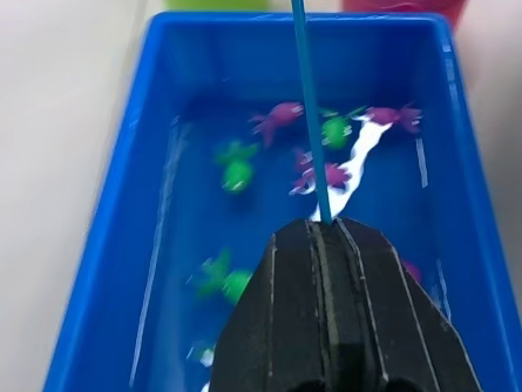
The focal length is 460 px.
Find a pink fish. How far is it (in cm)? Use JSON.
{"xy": [283, 115], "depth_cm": 30.7}
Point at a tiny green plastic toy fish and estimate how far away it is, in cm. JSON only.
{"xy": [238, 170], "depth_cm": 28.3}
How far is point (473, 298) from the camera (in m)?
0.213
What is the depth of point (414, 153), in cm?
29.7
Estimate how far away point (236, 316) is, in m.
0.065
